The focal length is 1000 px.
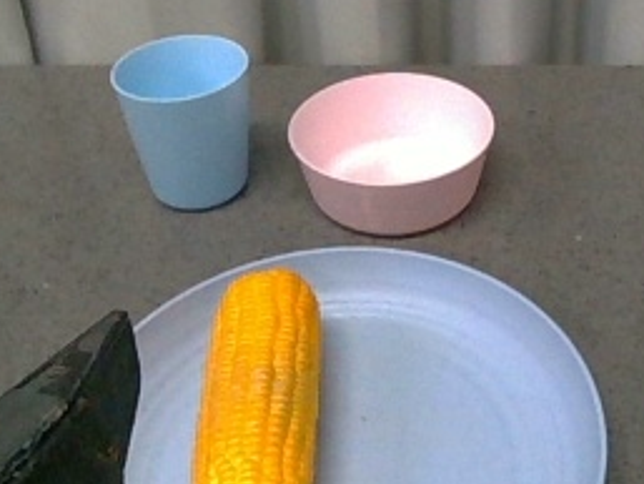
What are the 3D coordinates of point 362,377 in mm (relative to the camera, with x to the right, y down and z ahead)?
(20, 62, 477)

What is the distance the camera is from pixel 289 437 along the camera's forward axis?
403 millimetres

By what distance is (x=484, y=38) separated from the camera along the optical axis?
0.73m

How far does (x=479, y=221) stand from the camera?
575mm

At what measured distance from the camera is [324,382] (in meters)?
0.48

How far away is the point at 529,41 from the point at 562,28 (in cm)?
3.1

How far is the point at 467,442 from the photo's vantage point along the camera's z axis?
1.441 feet

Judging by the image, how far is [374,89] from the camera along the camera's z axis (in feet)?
2.09

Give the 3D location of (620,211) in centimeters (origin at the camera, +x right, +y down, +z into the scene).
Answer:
(17.4, -1.7, 56.9)

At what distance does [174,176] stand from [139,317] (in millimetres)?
91

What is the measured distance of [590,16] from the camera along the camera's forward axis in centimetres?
72.0

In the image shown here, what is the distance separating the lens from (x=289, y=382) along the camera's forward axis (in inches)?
16.57

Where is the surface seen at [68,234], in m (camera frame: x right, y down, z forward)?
(-0.144, -0.006, 0.602)

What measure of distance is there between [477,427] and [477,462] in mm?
19

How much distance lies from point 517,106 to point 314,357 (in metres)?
0.31

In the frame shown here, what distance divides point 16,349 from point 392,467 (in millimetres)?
208

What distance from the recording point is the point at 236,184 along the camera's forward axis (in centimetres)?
61.1
